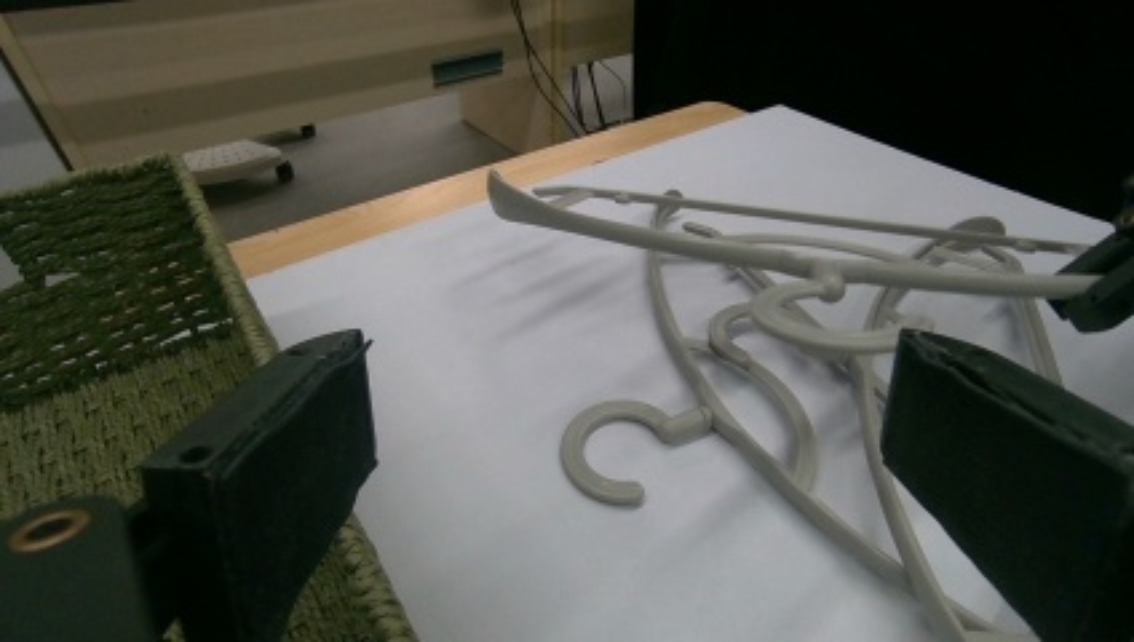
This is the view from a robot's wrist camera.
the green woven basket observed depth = 32.7 centimeters
